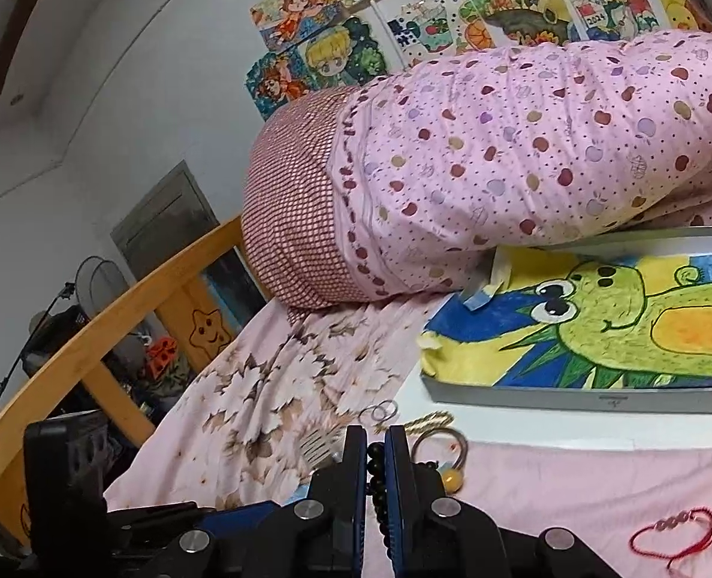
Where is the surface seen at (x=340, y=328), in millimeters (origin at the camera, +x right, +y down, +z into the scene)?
(-25, 62, 574)

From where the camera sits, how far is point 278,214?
1.894 feet

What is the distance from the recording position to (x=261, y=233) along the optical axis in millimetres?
611

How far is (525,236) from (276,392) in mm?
374

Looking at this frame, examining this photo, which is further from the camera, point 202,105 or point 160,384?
point 160,384

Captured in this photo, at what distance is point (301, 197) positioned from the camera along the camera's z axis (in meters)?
0.554

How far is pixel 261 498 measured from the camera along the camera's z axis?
318 mm

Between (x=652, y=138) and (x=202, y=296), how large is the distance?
721 millimetres

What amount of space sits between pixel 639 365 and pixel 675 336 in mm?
55

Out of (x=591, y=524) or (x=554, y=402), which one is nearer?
(x=591, y=524)

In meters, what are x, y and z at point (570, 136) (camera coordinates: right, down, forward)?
(0.218, -0.169, 0.315)

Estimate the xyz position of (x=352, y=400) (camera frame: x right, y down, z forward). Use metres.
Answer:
(-0.005, 0.127, 0.408)

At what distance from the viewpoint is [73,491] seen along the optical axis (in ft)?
0.427

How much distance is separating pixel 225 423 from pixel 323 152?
42.2cm

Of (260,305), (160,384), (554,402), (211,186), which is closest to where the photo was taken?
(554,402)

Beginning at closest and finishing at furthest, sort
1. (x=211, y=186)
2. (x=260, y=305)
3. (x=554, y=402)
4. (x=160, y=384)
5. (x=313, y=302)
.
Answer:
1. (x=554, y=402)
2. (x=313, y=302)
3. (x=211, y=186)
4. (x=260, y=305)
5. (x=160, y=384)

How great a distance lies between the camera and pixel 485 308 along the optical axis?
432mm

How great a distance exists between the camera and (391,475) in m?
0.090

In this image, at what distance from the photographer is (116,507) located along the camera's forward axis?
36.2 cm

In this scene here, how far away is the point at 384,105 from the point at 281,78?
0.817 metres

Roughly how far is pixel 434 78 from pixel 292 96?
0.819m

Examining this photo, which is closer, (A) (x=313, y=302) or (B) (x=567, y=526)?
(B) (x=567, y=526)

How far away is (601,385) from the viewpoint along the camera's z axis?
0.253 meters
